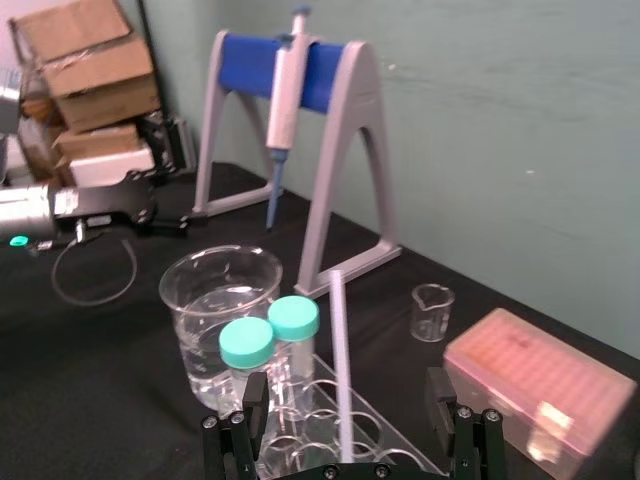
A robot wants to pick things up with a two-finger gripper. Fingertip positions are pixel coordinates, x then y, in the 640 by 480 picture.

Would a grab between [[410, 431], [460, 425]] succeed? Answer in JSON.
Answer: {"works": false, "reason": "misses"}

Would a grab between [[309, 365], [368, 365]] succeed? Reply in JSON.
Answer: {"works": true}

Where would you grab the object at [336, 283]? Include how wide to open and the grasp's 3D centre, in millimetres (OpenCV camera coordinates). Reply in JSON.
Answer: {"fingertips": [[313, 356], [363, 356]], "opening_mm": 27, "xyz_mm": [8, 61, 216]}

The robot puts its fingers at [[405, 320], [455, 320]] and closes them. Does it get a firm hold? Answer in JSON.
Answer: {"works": true}

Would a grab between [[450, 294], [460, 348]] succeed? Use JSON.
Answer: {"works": false, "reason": "slips"}

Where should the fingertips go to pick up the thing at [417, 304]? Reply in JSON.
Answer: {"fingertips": [[400, 311], [458, 323]]}

